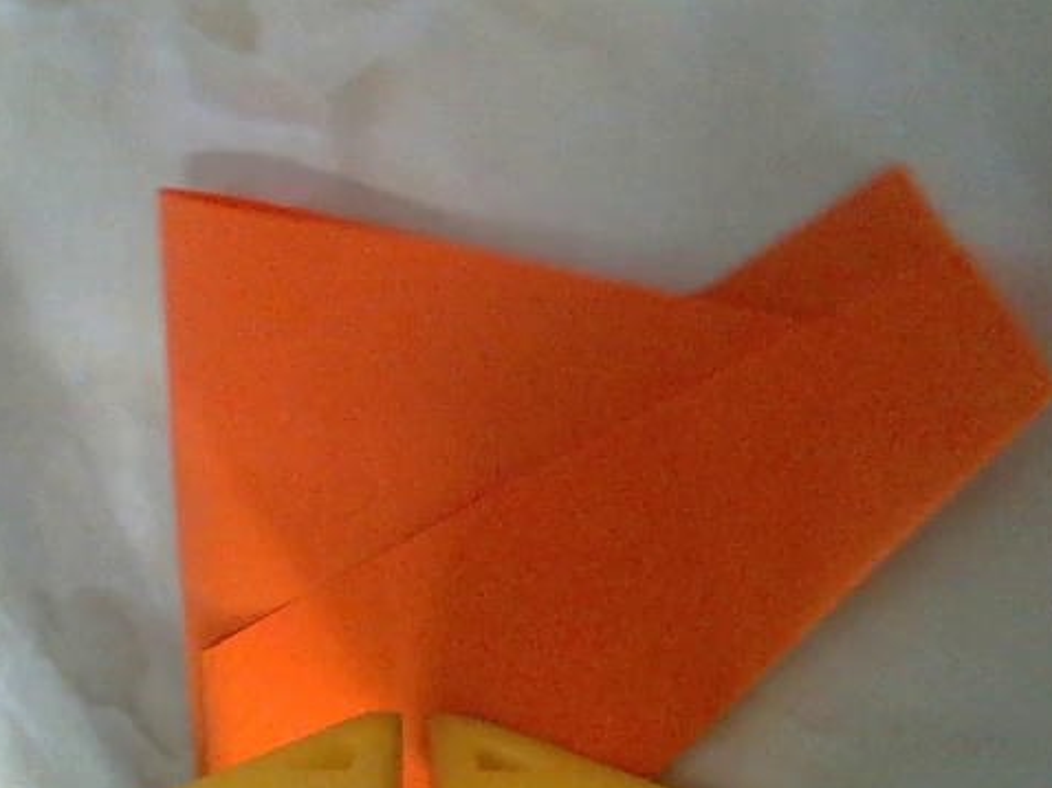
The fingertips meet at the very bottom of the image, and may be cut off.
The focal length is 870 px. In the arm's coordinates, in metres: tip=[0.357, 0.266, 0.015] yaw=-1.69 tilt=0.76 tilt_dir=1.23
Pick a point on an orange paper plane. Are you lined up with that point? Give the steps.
Orange paper plane: pixel (549, 502)
Where the gripper would land if it went straight down: (440, 742)
Gap right in the image ≈ 0.015 m
Gap up in the image ≈ 0.034 m
Image right, in the arm's axes = (cos(yaw), sin(yaw)) = (cos(-1.69), sin(-1.69)) = (-0.119, -0.993)
Image up, in the arm's axes = (-sin(yaw), cos(yaw)) = (0.993, -0.119)
Move = gap right × image right + gap up × image up = 0.015 × (-0.119, -0.993) + 0.034 × (0.993, -0.119) = (0.032, -0.019) m
New position = tip + move = (0.357, 0.266) + (0.032, -0.019) = (0.389, 0.247) m
Distance to move = √(0.032² + (-0.019)²) = 0.037 m
Lined up (within 0.02 m)? 0.037 ≥ 0.02, so no
